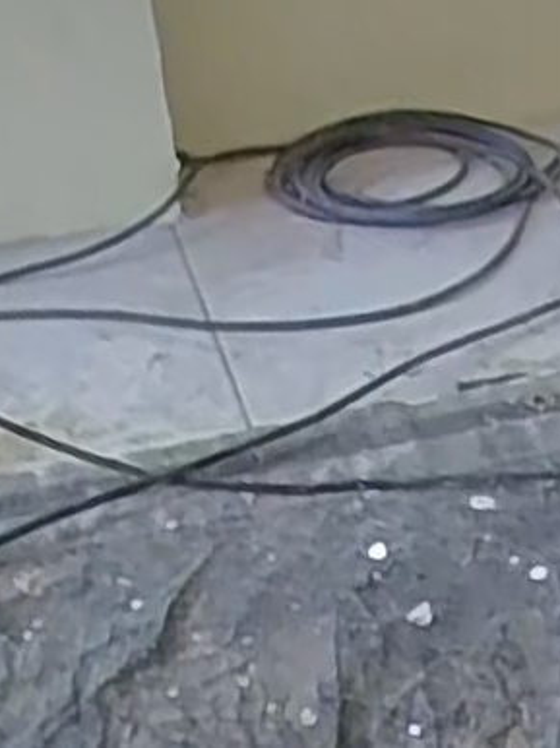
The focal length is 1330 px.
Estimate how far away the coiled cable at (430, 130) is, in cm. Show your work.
Endpoints: (264, 182), (541, 182)
Actual size: about 26.5 cm
Size in the image = 541 - 264 = 277 px
Distance = focal length * actual size / size in the image = 1330 * 26.5 / 277 = 127.2 cm
